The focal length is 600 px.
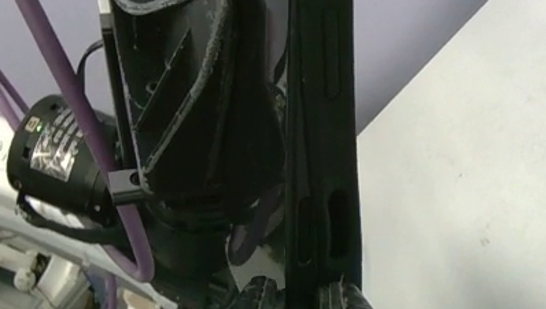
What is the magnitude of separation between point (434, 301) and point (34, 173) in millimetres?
311

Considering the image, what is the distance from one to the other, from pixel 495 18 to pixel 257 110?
1.705 ft

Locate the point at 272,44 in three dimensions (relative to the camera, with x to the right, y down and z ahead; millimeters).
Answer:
(0, -29, 162)

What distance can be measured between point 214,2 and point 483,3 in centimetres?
60.6

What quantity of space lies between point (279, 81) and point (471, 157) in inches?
15.55

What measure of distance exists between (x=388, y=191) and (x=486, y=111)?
12.6cm

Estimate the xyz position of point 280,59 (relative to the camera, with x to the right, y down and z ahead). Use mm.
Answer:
(2, -25, 166)

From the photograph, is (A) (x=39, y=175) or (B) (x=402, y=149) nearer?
(A) (x=39, y=175)

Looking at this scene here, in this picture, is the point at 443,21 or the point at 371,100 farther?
the point at 371,100

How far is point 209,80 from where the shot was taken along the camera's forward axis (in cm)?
17.0

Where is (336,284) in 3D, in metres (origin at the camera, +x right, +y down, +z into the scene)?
(0.014, 0.029, 0.129)

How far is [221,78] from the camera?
16.9 centimetres

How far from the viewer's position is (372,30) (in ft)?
2.318

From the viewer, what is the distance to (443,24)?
2.315ft

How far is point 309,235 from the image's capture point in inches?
5.10

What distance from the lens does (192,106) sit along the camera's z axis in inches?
6.90

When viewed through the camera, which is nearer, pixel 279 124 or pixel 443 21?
pixel 279 124

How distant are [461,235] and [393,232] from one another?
9.3 cm

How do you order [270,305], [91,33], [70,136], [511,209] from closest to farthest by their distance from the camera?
[270,305], [70,136], [511,209], [91,33]

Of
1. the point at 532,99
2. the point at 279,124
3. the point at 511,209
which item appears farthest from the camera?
the point at 532,99

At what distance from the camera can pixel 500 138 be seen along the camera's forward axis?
0.507 meters

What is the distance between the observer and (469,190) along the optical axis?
1.643ft

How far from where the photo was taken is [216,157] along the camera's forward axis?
0.625 ft
